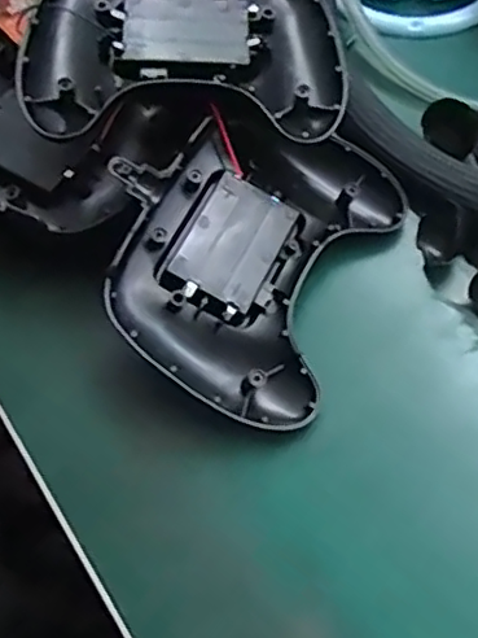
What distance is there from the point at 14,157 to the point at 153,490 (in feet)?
0.475

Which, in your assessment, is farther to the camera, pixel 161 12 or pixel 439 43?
pixel 439 43

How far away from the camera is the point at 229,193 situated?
0.292m

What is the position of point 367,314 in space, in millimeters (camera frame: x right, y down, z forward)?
(51, -2, 288)

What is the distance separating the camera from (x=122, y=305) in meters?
0.270

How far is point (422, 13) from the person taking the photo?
35.8cm

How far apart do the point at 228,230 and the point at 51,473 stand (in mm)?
114

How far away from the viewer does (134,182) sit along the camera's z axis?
28.1cm

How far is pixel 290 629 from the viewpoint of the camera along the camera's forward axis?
24.6 cm

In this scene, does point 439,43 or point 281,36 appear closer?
point 281,36

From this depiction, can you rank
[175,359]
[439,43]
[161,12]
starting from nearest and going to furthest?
[175,359] < [161,12] < [439,43]

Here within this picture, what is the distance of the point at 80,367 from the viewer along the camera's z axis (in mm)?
293

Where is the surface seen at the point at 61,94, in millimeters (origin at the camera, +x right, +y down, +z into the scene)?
(-68, -86, 284)

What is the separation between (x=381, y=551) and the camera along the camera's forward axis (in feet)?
0.826

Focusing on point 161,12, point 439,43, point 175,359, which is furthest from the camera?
point 439,43

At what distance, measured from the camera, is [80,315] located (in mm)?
300

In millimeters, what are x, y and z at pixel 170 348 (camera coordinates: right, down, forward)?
(-25, 11, 273)

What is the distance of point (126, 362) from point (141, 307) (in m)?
0.029

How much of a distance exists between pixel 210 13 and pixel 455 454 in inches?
7.93

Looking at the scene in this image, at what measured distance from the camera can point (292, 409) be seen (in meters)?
0.274

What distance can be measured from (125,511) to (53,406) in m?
0.050

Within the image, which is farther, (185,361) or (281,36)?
(281,36)

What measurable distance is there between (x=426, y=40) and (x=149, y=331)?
19.7 cm
